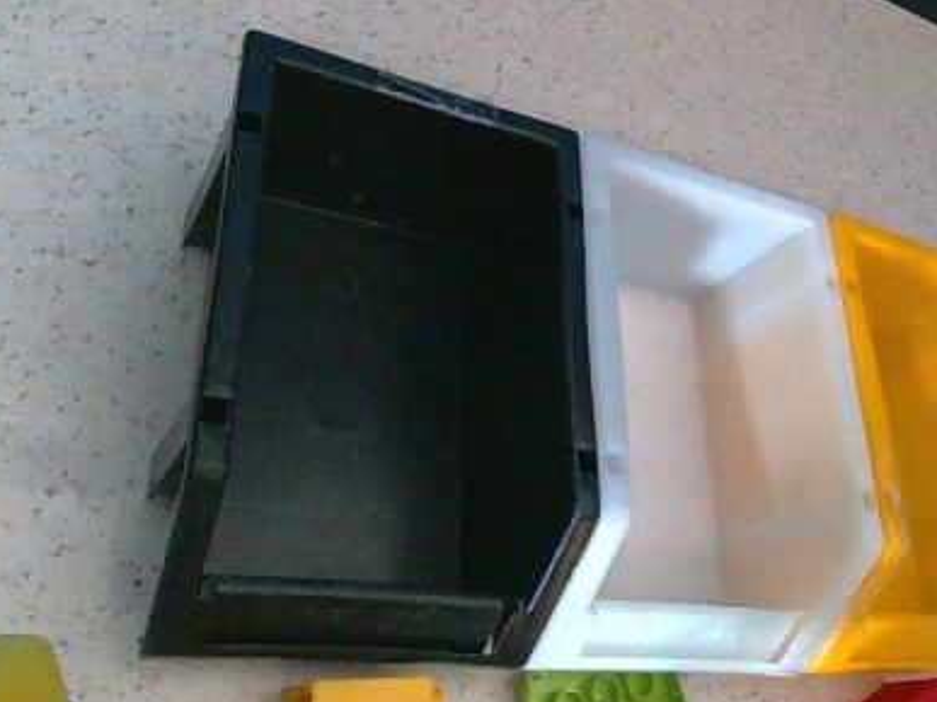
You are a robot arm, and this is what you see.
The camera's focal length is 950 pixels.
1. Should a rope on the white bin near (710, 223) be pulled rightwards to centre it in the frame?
no
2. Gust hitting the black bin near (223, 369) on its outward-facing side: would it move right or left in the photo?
right
